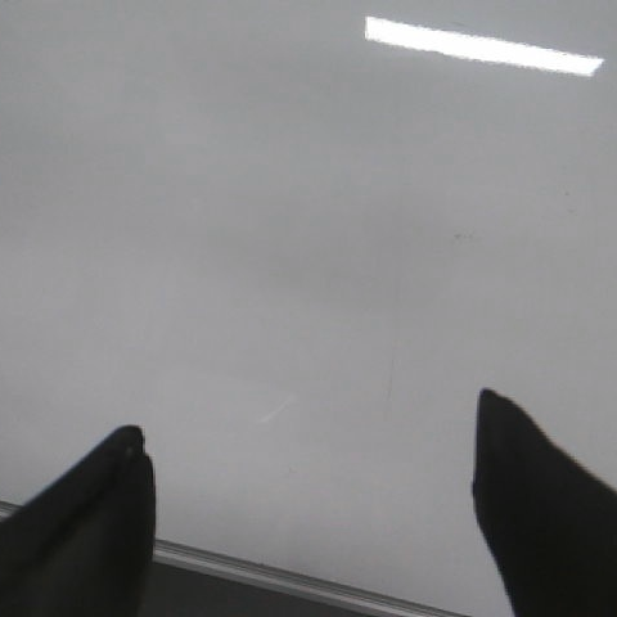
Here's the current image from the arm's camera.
**Looking at the image, is the whiteboard near (284, 220) situated on the gripper's left or right?
Options: right | left**
left

